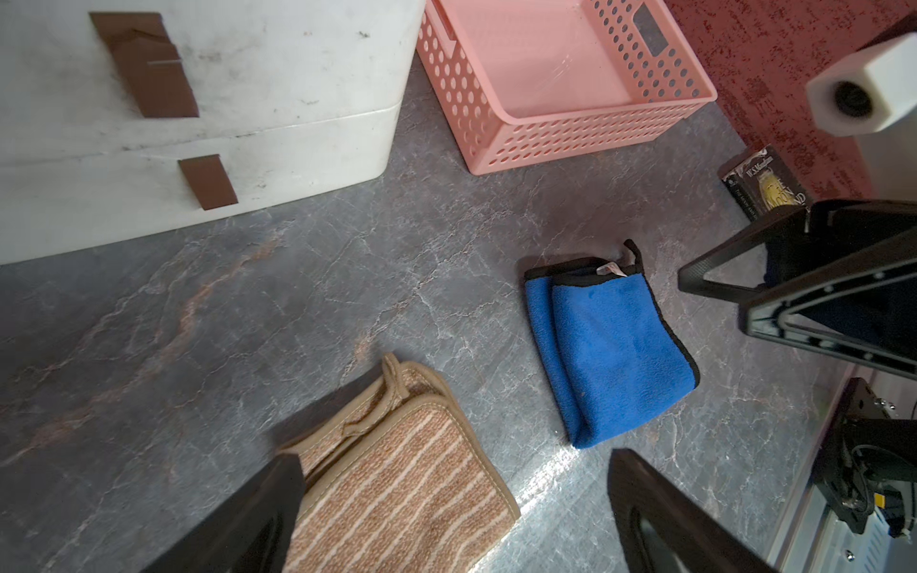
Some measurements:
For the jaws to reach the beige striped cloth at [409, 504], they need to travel 30 mm to the left, 127 mm down and 64 mm forward.
